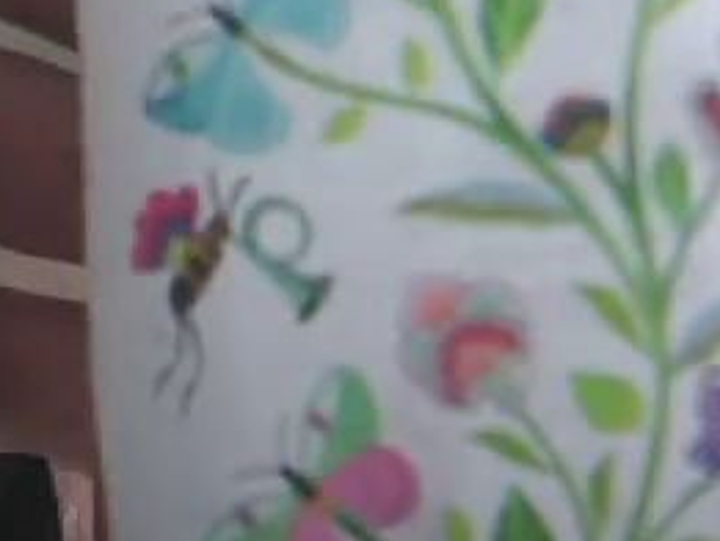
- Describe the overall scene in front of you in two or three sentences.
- I see a slightly blurry, colourful illustration on a white surface, with green stems, leaves, flowers and butterflies. On the left, an insect-like figure with red and purple wings is next to a green horn. Beyond the left edge of the white surface is a reddish-brown background with pale stripes.
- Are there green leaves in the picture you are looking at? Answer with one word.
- Yes
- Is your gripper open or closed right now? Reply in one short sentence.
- I can't tell, because my gripper's fingers aren't clearly visible in this view.
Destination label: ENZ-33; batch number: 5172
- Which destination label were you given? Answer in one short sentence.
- The destination label is ENZ-33.
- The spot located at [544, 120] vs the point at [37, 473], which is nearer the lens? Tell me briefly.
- The spot located at [544, 120], it seems.
